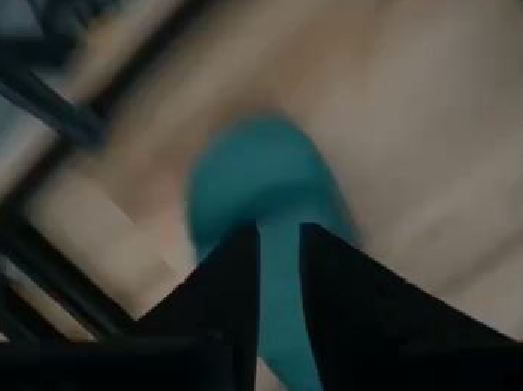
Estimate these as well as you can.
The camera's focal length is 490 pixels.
Along the approach axis only, how far from the fingertips to the teal slide at pixel x=263, y=184?
Answer: 177 mm
